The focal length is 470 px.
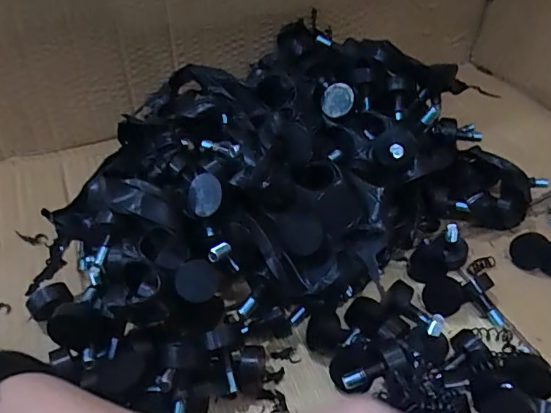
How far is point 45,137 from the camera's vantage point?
0.433 meters

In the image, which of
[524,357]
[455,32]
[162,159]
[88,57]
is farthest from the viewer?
[455,32]

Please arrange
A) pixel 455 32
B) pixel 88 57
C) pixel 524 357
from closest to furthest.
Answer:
pixel 524 357 < pixel 88 57 < pixel 455 32

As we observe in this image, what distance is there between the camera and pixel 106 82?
43.4cm

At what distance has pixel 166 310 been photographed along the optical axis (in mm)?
259

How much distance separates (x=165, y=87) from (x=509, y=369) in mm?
326

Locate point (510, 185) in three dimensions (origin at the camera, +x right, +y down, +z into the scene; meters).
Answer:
(0.178, -0.016, 0.359)

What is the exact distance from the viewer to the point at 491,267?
13.52 inches

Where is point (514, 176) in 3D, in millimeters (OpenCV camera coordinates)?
(180, -23, 357)

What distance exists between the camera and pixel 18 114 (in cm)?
42.1

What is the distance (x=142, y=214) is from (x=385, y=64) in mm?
205

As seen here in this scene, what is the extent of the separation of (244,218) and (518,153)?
308 mm

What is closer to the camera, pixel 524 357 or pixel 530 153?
pixel 524 357

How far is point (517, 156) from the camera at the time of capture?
442 mm

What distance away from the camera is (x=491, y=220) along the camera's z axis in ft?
1.213

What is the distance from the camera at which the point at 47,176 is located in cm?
41.6

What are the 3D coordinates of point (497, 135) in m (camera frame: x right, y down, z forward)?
(0.213, -0.069, 0.457)

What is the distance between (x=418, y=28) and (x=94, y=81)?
0.372 m

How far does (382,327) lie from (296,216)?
83mm

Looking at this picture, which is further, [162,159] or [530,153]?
[530,153]

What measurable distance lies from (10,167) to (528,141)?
482 millimetres

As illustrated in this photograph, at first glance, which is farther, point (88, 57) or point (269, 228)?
point (88, 57)

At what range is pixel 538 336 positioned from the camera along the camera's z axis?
0.301 meters
